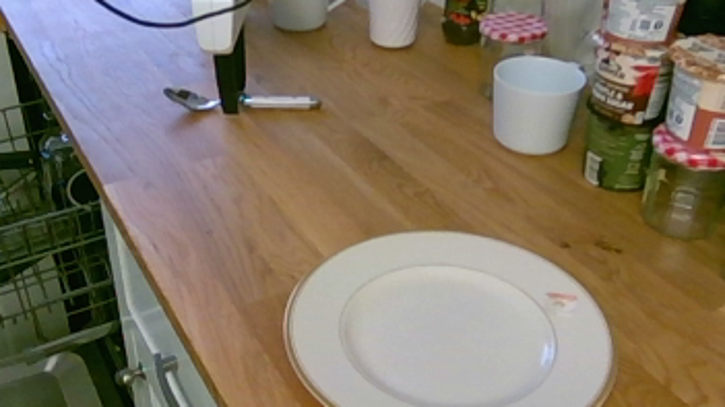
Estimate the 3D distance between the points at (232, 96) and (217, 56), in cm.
5.5
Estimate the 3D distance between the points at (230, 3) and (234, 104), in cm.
14.6
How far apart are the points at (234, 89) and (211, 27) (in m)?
0.104
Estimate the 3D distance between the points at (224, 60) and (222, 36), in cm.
6.1
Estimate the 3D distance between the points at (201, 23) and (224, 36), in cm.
2.7
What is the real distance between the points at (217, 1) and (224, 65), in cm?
9.4
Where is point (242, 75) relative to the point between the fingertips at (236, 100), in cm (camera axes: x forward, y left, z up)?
2.4, -0.5, 3.5
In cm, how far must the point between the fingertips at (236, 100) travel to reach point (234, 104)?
5.1
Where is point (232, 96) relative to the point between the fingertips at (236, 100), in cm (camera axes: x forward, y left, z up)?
-5.7, -0.1, -0.2
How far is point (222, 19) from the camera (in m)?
0.847
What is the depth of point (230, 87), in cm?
93.7
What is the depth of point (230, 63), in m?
0.914
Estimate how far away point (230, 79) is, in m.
0.929
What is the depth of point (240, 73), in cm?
102.4
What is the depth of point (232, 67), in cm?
91.8
